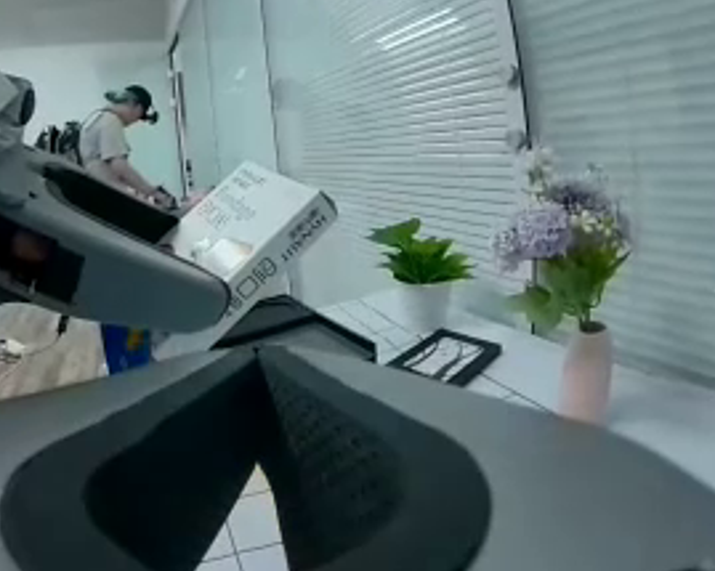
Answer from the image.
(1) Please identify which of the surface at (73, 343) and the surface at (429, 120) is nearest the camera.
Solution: surface at (429, 120)
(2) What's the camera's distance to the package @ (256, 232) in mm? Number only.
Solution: 187
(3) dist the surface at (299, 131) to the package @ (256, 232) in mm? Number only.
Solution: 1242
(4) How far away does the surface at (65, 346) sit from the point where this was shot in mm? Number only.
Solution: 2325
